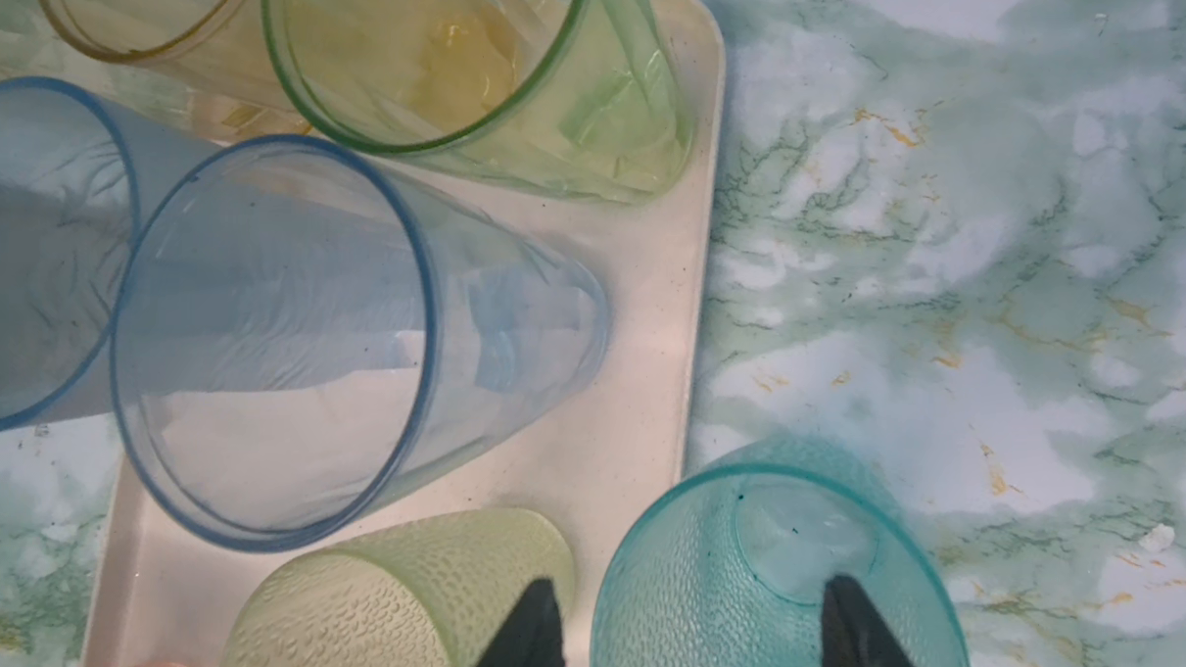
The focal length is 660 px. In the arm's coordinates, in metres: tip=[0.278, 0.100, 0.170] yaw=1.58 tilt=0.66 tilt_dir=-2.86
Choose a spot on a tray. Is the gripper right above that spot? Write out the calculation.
Tray: at (593, 460)
Spot straight below the gripper: (761, 460)
Error right in the picture ≈ -0.067 m
Error up in the picture ≈ -0.002 m
Picture right, in the arm's axes = (cos(yaw), sin(yaw)) = (cos(1.58), sin(1.58)) = (-0.009, 1.000)
Picture up, in the arm's axes = (-sin(yaw), cos(yaw)) = (-1.000, -0.009)
Move = error right × picture right + error up × picture up = -0.067 × (-0.009, 1.000) + (-0.002) × (-1.000, -0.009) = (0.003, -0.067) m
Goal = tip + move = (0.278, 0.100) + (0.003, -0.067) = (0.281, 0.033) m
Length of the move = √(0.003² + (-0.067)²) = 0.067 m
Lined up (within 0.02 m)? 0.067 ≥ 0.02, so no
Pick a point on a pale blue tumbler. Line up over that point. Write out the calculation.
Pale blue tumbler: at (31, 187)
Spot straight below the gripper: (761, 460)
Error right in the picture ≈ -0.189 m
Error up in the picture ≈ 0.078 m
Picture right, in the arm's axes = (cos(yaw), sin(yaw)) = (cos(1.58), sin(1.58)) = (-0.009, 1.000)
Picture up, in the arm's axes = (-sin(yaw), cos(yaw)) = (-1.000, -0.009)
Move = error right × picture right + error up × picture up = -0.189 × (-0.009, 1.000) + 0.078 × (-1.000, -0.009) = (-0.076, -0.190) m
Goal = tip + move = (0.278, 0.100) + (-0.076, -0.190) = (0.202, -0.090) m
Length of the move = √((-0.076)² + (-0.190)²) = 0.205 m
Lined up to begin with (within 0.02 m)? 0.205 ≥ 0.02, so no
